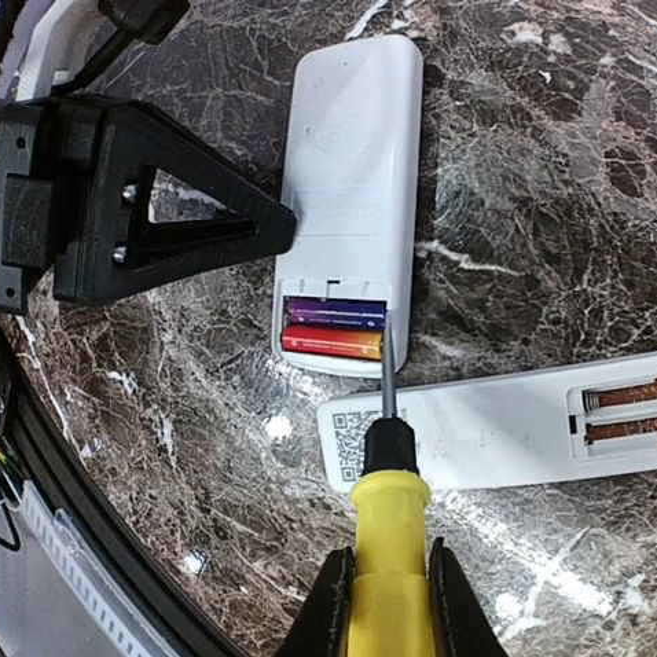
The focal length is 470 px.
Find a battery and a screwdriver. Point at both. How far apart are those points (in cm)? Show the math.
Battery: at (364, 315), depth ≈ 16.7 cm
Screwdriver: at (389, 628), depth ≈ 6.5 cm
Offset across the image ≈ 5.3 cm
Depth offset = 16.7 - 6.5 = 10.2 cm
Distance = √(offset across the image² + depth offset²) = √(5.3² + 10.2²) = 11.5 cm
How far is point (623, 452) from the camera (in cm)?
13.0
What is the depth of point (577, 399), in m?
0.136
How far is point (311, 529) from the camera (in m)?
0.193
